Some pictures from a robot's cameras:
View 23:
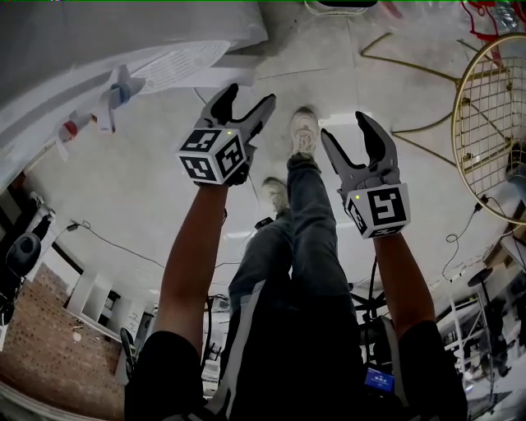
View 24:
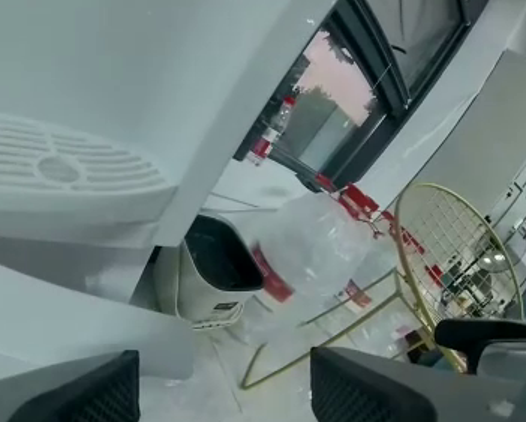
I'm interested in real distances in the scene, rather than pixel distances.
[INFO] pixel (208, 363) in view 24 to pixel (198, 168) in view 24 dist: 54.6 cm
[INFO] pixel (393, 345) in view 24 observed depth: 94.0 cm
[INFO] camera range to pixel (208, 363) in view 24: 48.0 cm
